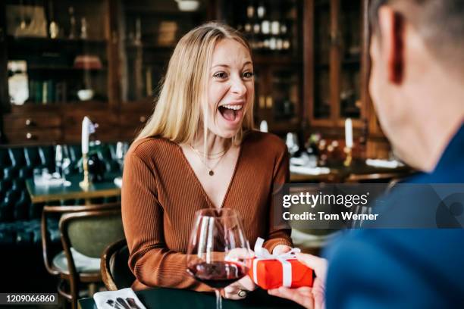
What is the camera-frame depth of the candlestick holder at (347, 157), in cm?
351.2
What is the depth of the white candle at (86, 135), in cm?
291.2
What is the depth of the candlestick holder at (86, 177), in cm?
290.1
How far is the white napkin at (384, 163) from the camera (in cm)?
339.9
